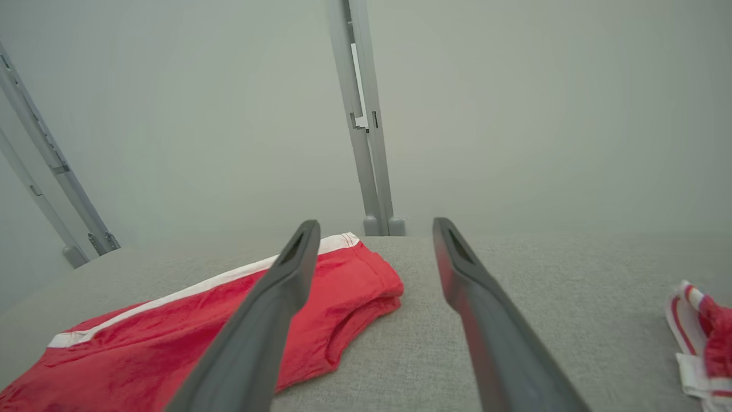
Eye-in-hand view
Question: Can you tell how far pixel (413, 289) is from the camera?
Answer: The depth is 29.5 cm.

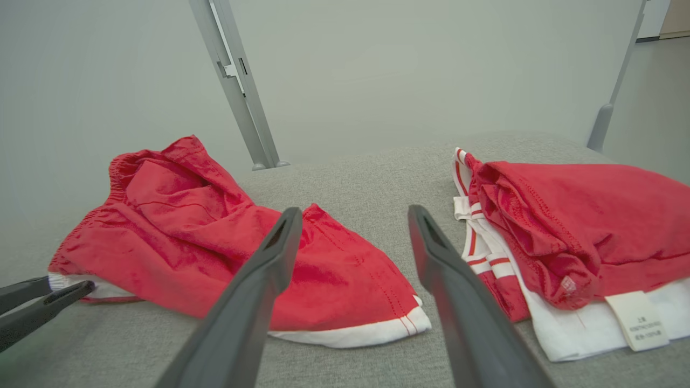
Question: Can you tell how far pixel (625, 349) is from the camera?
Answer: The depth is 14.4 cm.

